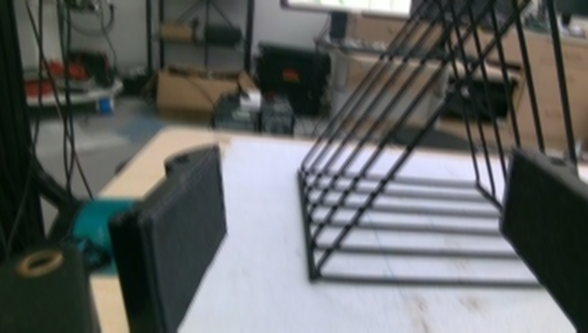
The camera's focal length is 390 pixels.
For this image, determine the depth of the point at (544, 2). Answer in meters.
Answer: 2.84 meters
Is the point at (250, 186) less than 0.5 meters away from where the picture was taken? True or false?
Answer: true
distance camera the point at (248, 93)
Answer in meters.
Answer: 1.82 meters
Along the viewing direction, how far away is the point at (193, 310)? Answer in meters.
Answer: 0.21 meters
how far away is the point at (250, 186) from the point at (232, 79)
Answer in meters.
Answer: 2.45 meters
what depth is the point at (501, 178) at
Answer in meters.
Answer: 0.43 meters
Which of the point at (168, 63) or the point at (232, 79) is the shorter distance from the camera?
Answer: the point at (232, 79)
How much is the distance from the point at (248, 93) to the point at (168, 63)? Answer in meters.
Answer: 1.73 meters
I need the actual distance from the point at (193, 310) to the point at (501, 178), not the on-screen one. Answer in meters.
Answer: 0.37 meters
